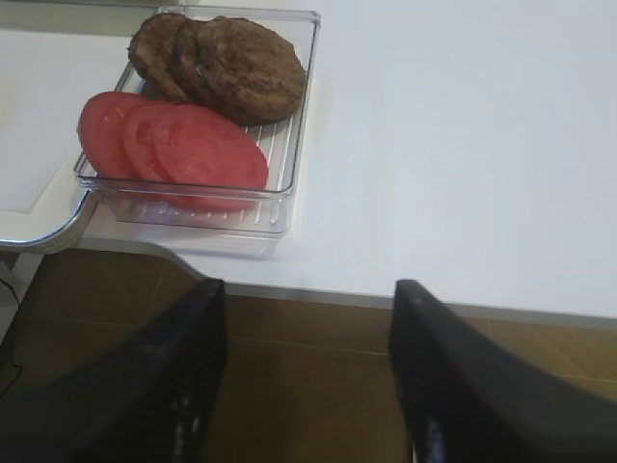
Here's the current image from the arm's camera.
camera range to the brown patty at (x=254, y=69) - 354 mm
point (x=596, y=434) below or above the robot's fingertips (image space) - below
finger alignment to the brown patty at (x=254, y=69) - 41 mm left, then 46 mm up
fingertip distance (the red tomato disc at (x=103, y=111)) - 244 mm
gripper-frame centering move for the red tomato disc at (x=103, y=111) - 130 mm left, then 26 mm up
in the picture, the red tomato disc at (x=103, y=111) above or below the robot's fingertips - above
